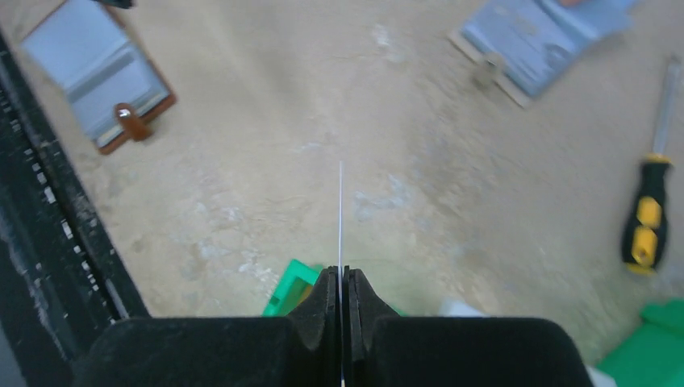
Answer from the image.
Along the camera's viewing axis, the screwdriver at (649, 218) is 29.2cm out.
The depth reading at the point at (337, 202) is 34.8cm.
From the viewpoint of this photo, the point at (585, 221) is 32.1cm away.
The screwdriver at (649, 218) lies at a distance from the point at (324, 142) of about 29.4cm.
